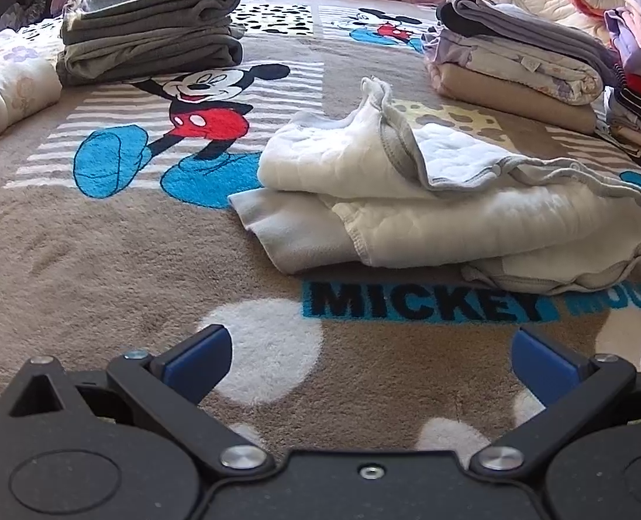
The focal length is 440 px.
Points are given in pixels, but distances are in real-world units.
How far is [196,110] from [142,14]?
186 mm

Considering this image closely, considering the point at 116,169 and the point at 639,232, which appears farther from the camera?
the point at 116,169

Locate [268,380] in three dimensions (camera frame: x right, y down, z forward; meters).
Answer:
(-0.028, 0.063, 0.222)

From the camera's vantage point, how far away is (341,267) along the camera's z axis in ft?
0.937

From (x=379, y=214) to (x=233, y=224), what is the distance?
105 mm

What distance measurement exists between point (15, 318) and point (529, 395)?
0.313m

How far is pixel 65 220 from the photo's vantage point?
289 millimetres

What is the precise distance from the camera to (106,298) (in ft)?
0.803

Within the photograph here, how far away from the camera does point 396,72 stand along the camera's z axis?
0.569m

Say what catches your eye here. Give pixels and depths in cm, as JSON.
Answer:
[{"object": "Mickey Mouse blanket", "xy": [78, 262], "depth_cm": 26.2}]

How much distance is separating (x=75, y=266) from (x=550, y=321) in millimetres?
320

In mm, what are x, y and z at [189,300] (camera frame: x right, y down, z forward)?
(-79, 24, 253)

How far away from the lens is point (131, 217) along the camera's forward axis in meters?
0.299

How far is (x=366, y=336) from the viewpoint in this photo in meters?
0.246

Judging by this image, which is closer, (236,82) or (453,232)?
(453,232)

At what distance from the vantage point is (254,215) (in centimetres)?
30.1

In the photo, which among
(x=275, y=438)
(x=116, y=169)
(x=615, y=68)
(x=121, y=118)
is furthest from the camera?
(x=615, y=68)

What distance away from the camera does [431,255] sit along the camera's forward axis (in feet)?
0.861
